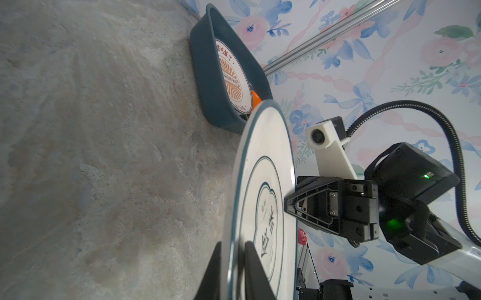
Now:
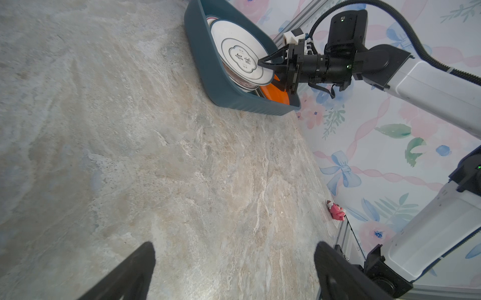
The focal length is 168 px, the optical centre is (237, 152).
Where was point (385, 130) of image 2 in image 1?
hidden
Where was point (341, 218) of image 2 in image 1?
[304, 243]
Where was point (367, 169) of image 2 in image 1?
hidden
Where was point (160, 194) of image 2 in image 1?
[151, 214]
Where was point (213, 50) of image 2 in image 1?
[218, 71]
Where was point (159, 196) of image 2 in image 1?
[149, 216]
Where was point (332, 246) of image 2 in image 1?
[295, 269]
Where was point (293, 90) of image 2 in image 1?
hidden
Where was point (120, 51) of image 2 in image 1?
[126, 54]
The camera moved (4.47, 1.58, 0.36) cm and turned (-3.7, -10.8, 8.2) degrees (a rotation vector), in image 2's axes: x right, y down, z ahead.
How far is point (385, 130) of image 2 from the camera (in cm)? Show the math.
Same point in image 1: hidden, so can't triangulate
Depth ≈ 57.7 cm
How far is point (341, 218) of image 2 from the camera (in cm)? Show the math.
Same point in image 1: (304, 243)
Lens distortion: small, but non-square pixels can throw off triangulation
Depth ≈ 56.5 cm
